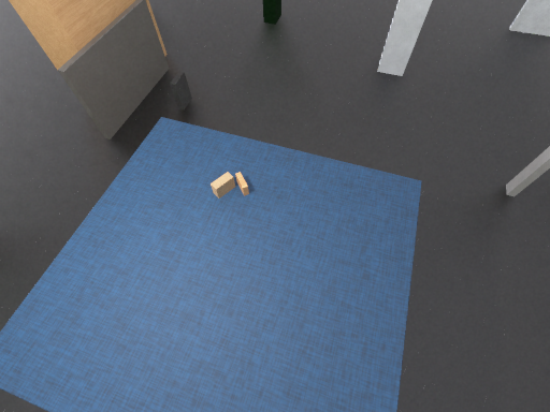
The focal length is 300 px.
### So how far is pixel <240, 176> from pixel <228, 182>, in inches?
1.8

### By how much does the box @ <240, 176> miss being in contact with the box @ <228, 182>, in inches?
0.5

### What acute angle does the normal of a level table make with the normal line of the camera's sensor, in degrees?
31

